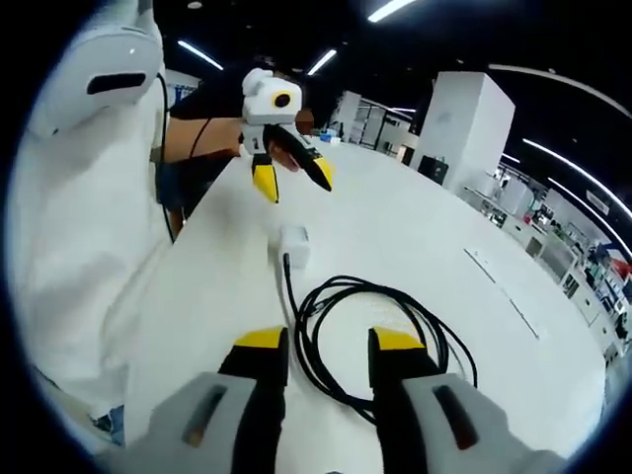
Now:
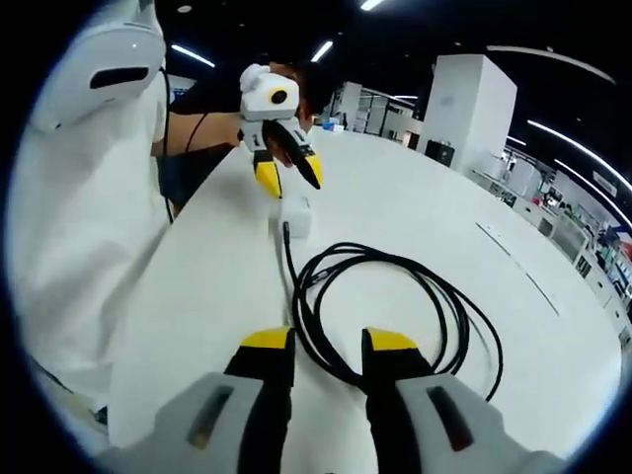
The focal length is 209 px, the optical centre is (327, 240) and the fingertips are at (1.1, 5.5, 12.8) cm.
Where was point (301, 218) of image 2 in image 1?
[300, 250]
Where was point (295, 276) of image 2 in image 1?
[296, 310]
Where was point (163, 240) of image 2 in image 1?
[164, 259]
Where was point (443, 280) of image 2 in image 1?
[428, 312]
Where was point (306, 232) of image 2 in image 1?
[304, 262]
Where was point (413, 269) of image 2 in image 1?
[402, 300]
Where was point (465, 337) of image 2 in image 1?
[444, 363]
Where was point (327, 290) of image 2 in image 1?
[324, 319]
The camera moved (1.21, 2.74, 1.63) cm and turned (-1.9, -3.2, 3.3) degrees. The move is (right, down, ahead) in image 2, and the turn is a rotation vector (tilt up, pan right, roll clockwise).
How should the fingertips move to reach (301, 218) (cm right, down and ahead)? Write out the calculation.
Match in image 1: (300, 250)
Lens distortion: small
Without the rotation = (300, 250) rotated by (1.9, 3.2, -3.3) degrees = (312, 244)
Parallax in y = 244 − 218 = 26 px
Pixels from centre = 244 − 240 = 4 px
Depth = (focal length × move down − pixels from centre × move ahead) ÷ parallax = (209 × 2.74 − 4 × 1.63) ÷ 26 = (572.66 − 6.52) ÷ 26 = 566.14 ÷ 26 = 21.8 cm
Right of the camera = (x − centre x) × depth ÷ focal length = (301 − 327) × 21.8 ÷ 209 = -2.7 cm
Down from the camera = (y − centre y) × depth ÷ focal length = (218 − 240) × 21.8 ÷ 209 = -2.3 cm
Offset = (right, down, depth) − fingertips = (-2.7, -2.3, 21.8) − (1.1, 5.5, 12.8) = (-3.8, -7.8, 9.0) cm
If I closed now, would that point be between the fingertips? no
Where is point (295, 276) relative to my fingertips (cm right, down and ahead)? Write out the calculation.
Match in image 1: (296, 310)
Lens distortion: too large to triangulate
Depth ≈ 17.7 cm
Right of the camera ≈ -2.8 cm
Down from the camera ≈ 3.2 cm
Offset = (right, down, depth) − fingertips = (-2.8, 3.2, 17.7) − (1.1, 5.5, 12.8) = (-3.9, -2.3, 4.9) cm
If I closed now, would that point be between the fingertips? no
